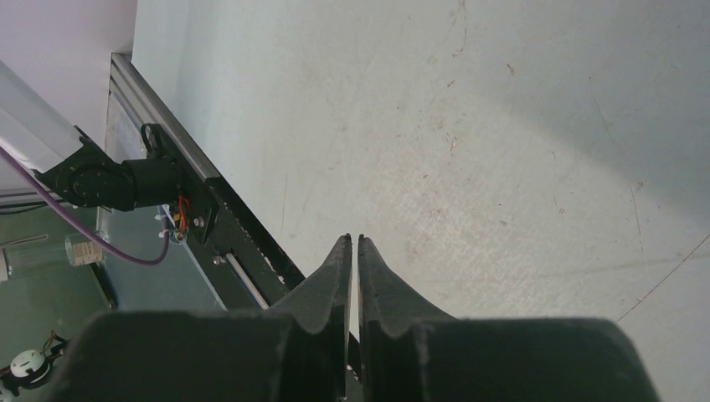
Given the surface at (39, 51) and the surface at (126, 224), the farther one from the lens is the surface at (126, 224).
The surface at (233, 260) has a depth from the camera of 44.1 centimetres.
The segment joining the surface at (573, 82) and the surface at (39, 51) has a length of 74.0 centimetres.
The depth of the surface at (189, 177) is 47.2 centimetres.
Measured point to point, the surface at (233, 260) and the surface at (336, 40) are 28.6 centimetres apart.
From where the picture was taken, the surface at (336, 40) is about 28.9 centimetres away.
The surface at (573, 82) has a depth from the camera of 18.6 centimetres.
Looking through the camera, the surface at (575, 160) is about 19.0 centimetres away.
